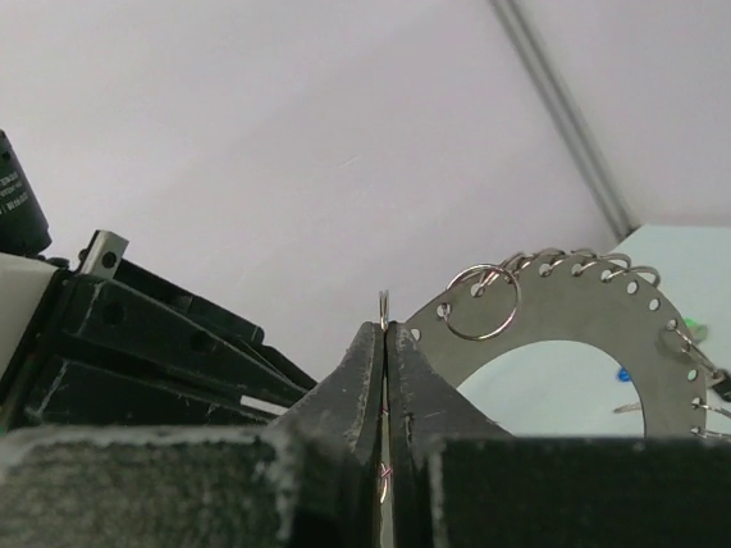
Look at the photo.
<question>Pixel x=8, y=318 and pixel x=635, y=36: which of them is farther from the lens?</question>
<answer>pixel x=635, y=36</answer>
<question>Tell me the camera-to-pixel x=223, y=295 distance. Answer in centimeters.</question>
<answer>75.1</answer>
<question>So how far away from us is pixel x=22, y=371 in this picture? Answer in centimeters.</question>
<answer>18.1</answer>
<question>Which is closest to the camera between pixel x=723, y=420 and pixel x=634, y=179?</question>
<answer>pixel x=723, y=420</answer>
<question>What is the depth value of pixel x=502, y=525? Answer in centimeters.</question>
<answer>3.1</answer>
